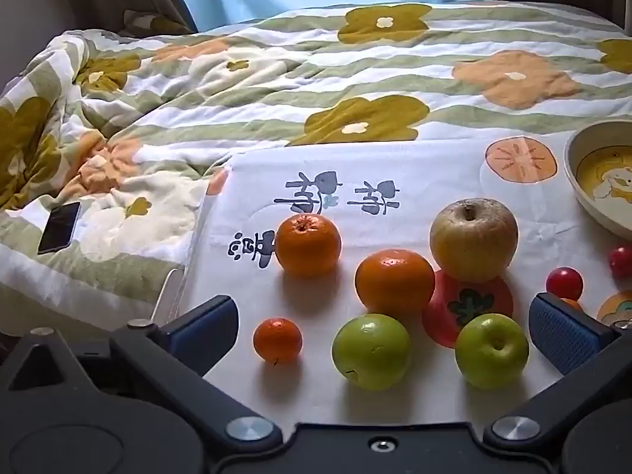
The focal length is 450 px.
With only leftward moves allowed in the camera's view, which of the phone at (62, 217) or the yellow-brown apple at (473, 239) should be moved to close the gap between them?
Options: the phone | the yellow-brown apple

the yellow-brown apple

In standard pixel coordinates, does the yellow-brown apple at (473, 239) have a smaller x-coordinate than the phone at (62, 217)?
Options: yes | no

no

